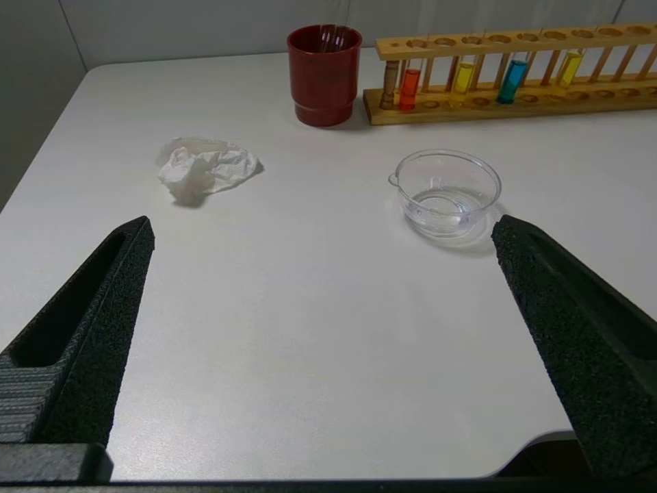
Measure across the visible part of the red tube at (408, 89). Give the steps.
Actual span ≈ 4.4 cm
Edge pixels: (405, 109), (412, 68)
Span in the image = √((412 − 405)² + (109 − 68)²) = 42 px
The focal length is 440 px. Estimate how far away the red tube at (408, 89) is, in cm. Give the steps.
Depth = focal length × actual span ÷ span in the image = 440 × 4.4 ÷ 42 = 46.1 cm
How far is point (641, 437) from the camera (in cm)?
7.0
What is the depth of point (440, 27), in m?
0.643
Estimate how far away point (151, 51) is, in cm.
66.7
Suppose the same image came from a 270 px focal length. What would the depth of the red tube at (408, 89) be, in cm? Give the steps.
Depth = focal length × actual span ÷ span in the image = 270 × 4.4 ÷ 42 = 28.3 cm
